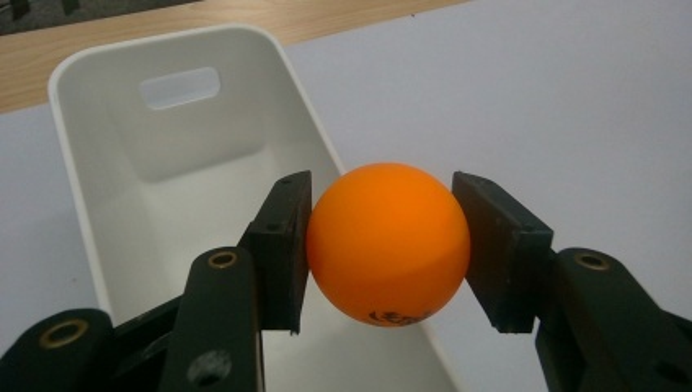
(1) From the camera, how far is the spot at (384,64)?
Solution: 12.5 in
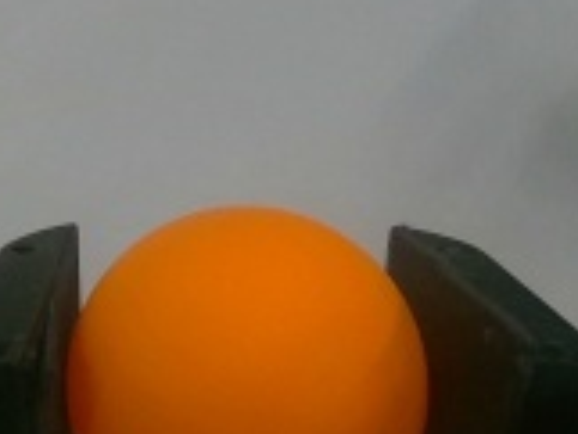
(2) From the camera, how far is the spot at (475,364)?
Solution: 3.4 in
